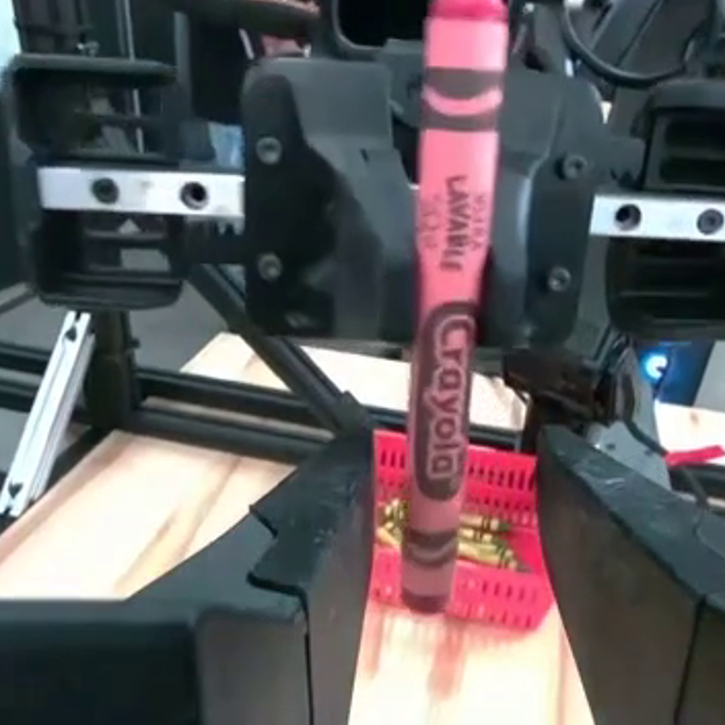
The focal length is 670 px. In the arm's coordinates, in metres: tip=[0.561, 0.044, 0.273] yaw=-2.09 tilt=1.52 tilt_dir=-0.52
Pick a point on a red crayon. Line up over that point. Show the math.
Red crayon: at (466, 38)
Spot straight below the gripper: (469, 463)
Gap right in the image ≈ -0.008 m
Gap up in the image ≈ -0.017 m, ignoring height (the point only appears above the landing spot because of the viewpoint)
Image right, in the arm's axes = (cos(yaw), sin(yaw)) = (cos(-2.09), sin(-2.09)) = (-0.496, -0.868)
Image up, in the arm's axes = (-sin(yaw), cos(yaw)) = (0.868, -0.496)
Move = gap right · image right + gap up · image up = -0.008 · (-0.496, -0.868) + (-0.017) · (0.868, -0.496) = (-0.011, 0.015) m
Target = tip + move = (0.561, 0.044) + (-0.011, 0.015) = (0.550, 0.059) m
Length of the move = √((-0.011)² + 0.015²) = 0.019 m
Lined up already (within 0.02 m)? 0.019 < 0.02, so yes
